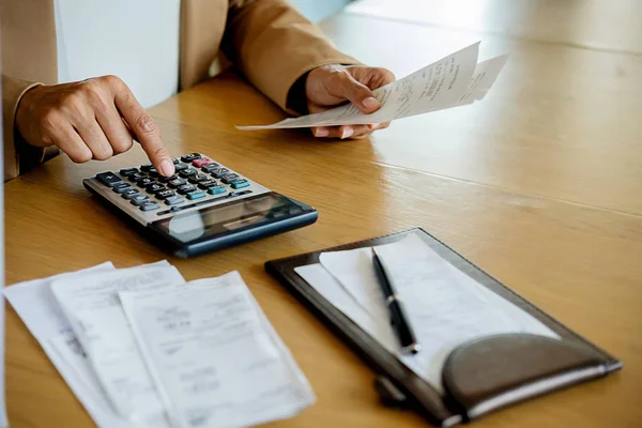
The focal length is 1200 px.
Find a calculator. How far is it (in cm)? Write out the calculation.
Position in the image: (198, 204)
Edge pixels: (82, 183), (316, 219)
Span in the image = √((316 - 82)² + (219 - 183)²) = 237 px
Actual span ≈ 21.0 cm
Distance from the camera = focal length × actual span / span in the image = 1200 × 21.0 / 237 = 106.3 cm
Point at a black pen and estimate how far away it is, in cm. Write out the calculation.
Position in the image: (396, 308)
Edge pixels: (372, 248), (413, 353)
Span in the image = √((413 - 372)² + (353 - 248)²) = 113 px
Actual span ≈ 8.5 cm
Distance from the camera = focal length × actual span / span in the image = 1200 × 8.5 / 113 = 90.3 cm
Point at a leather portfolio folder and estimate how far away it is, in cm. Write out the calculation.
Position in the image: (471, 360)
Edge pixels: (265, 266), (615, 369)
Span in the image = √((615 - 265)² + (369 - 266)²) = 365 px
Actual span ≈ 26.1 cm
Distance from the camera = focal length × actual span / span in the image = 1200 × 26.1 / 365 = 85.8 cm
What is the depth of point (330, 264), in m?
0.993
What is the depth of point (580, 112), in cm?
146.9
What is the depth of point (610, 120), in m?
1.447
